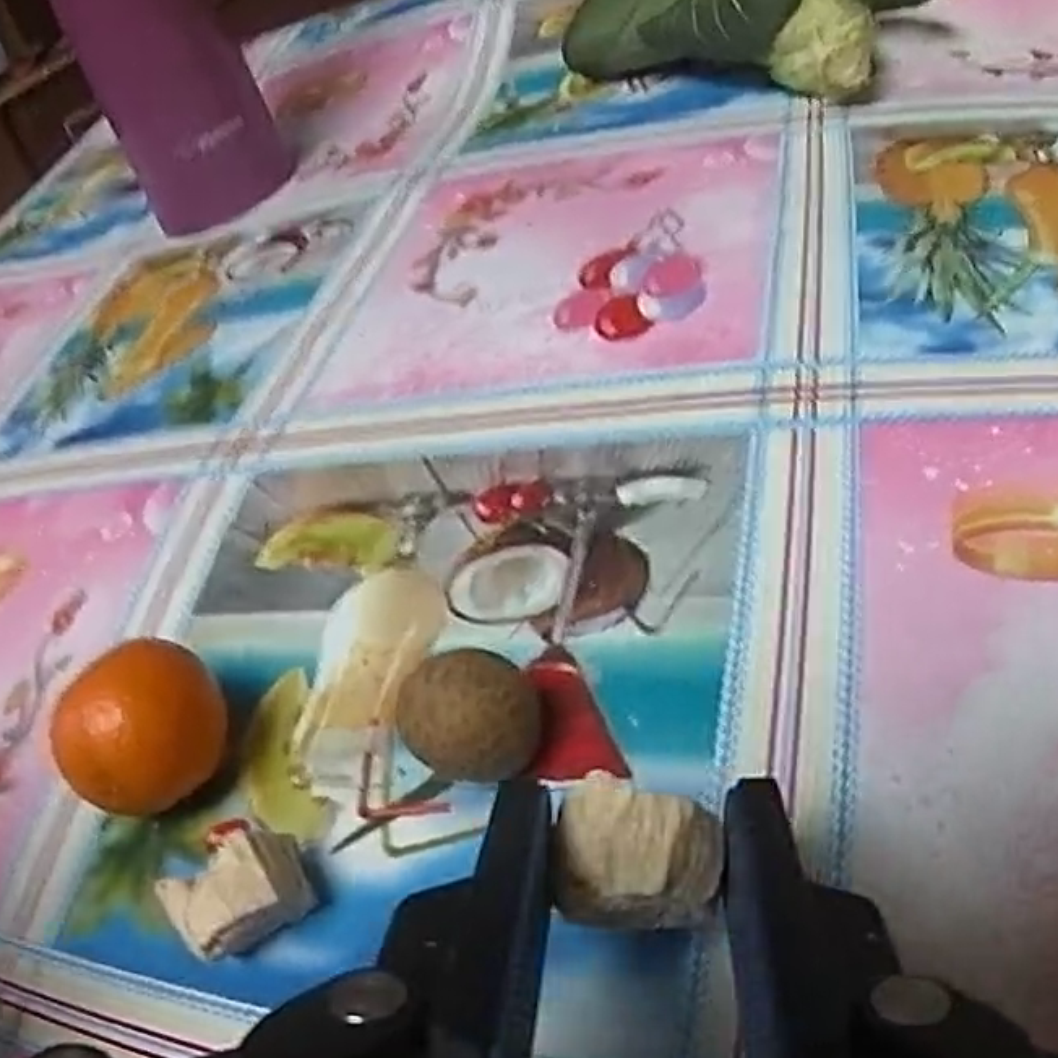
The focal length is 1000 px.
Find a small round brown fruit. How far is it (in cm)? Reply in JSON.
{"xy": [464, 706], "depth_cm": 15.6}
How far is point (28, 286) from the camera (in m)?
0.393
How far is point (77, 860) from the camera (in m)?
0.174
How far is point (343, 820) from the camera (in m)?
0.168
